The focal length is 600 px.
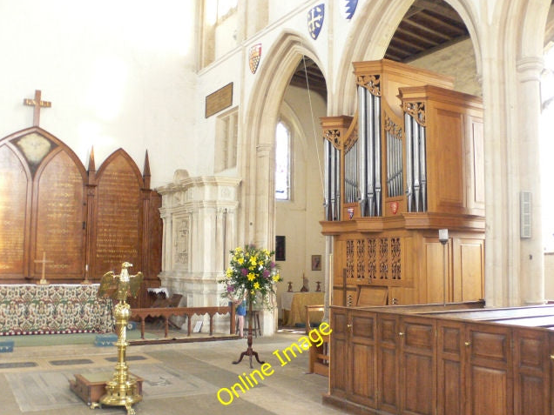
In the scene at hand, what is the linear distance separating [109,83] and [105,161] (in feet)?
5.52

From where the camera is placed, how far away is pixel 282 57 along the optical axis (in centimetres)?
1106

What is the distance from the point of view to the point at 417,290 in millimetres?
6661

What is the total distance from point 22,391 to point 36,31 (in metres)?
8.52

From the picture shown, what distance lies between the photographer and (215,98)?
41.9 ft

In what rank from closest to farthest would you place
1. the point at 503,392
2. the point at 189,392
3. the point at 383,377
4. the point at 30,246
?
1. the point at 503,392
2. the point at 383,377
3. the point at 189,392
4. the point at 30,246

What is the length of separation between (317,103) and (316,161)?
5.21 feet

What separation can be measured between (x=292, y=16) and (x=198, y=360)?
621cm

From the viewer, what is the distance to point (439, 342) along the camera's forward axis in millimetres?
4305

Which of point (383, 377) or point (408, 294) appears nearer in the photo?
point (383, 377)

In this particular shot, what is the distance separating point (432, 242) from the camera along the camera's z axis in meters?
6.75

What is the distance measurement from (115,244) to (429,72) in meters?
7.35

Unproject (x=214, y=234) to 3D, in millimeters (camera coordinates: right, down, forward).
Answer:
(-1132, 490, 10813)

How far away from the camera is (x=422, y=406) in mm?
4400

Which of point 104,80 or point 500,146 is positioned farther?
point 104,80

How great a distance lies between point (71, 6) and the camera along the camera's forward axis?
12348 mm

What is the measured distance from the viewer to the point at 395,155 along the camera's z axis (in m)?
7.14

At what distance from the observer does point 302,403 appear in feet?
17.8

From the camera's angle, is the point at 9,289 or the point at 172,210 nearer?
the point at 9,289

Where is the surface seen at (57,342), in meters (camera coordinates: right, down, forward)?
(-3.21, 1.97, 8.70)

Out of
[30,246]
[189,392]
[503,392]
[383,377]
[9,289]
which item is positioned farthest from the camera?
[30,246]

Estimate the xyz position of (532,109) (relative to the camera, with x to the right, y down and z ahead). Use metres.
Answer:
(2.75, -1.06, 6.41)

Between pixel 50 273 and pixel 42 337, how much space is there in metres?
2.86
